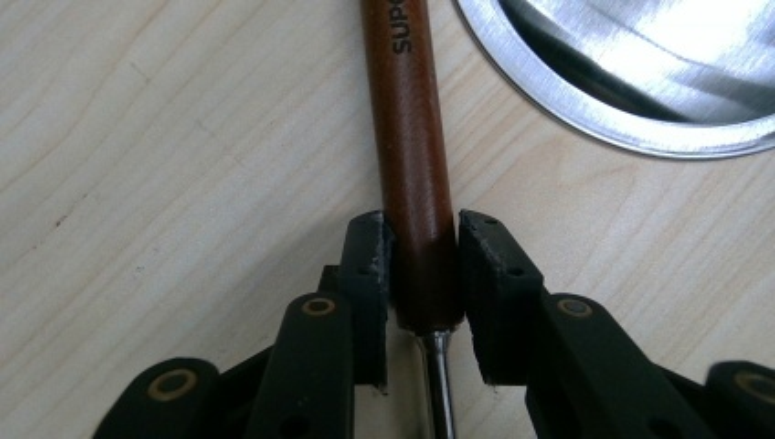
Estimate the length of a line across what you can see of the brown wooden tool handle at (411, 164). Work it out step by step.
Real span ≈ 1.5 cm
Endpoints: (380, 169), (445, 160)
Span in pixels = sqrt((445 - 380)^2 + (169 - 160)^2) = 66 px
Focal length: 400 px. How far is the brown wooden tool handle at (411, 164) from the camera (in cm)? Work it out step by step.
Depth = focal length * real span / span in pixels = 400 * 1.5 / 66 = 9.1 cm
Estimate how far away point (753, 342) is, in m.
0.11
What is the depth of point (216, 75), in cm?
11.7
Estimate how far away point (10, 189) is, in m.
0.12
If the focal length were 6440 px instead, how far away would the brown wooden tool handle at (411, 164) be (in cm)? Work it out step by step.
Depth = focal length * real span / span in pixels = 6440 * 1.5 / 66 = 146.4 cm
